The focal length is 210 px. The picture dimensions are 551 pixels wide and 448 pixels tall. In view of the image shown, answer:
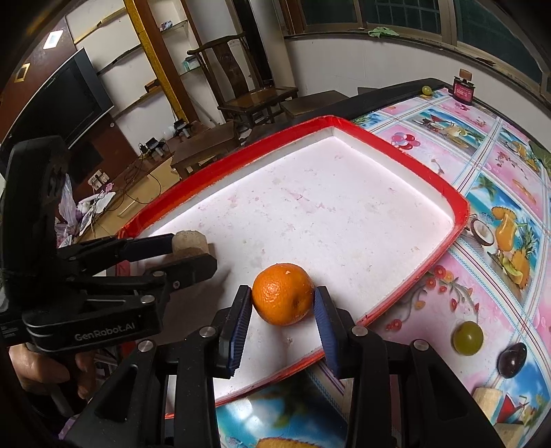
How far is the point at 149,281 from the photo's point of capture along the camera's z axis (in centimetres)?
10.2

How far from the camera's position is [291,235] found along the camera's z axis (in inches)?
6.99

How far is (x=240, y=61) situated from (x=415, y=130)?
1675mm

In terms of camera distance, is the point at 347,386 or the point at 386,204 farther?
the point at 386,204

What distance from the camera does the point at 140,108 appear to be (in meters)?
1.257

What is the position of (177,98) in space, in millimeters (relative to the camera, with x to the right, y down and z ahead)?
(-871, -1159, 1340)

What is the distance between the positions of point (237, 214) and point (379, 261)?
13.7 cm

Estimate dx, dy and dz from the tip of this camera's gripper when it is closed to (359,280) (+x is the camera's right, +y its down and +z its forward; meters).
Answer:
(0.056, -0.006, 0.015)

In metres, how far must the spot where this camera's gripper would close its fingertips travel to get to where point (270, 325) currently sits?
0.029

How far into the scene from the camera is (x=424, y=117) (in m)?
0.260

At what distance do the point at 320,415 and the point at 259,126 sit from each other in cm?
104.7

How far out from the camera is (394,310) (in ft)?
0.427

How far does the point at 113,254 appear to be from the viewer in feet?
0.445

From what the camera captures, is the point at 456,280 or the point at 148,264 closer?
the point at 456,280

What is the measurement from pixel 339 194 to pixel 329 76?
1.754 m

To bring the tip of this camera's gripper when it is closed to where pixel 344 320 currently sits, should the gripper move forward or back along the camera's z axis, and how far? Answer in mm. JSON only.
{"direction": "back", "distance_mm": 43}

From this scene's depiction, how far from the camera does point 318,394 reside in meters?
0.109

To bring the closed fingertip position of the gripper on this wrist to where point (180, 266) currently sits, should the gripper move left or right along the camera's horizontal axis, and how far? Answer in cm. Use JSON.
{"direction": "left", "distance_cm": 6.6}

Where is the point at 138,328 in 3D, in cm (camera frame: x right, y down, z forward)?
(-7.1, 4.6, 8.1)

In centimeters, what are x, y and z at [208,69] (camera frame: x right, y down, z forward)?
(-53.6, -123.8, 113.0)

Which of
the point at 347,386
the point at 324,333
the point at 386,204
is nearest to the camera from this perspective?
the point at 324,333

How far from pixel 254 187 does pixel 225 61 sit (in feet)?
4.948

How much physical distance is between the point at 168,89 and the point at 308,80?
4.067 ft

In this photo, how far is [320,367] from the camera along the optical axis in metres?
0.120

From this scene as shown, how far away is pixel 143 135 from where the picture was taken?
1.431m

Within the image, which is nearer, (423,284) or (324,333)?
(324,333)

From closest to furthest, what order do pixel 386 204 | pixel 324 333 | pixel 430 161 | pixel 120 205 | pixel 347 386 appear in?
1. pixel 324 333
2. pixel 347 386
3. pixel 386 204
4. pixel 430 161
5. pixel 120 205
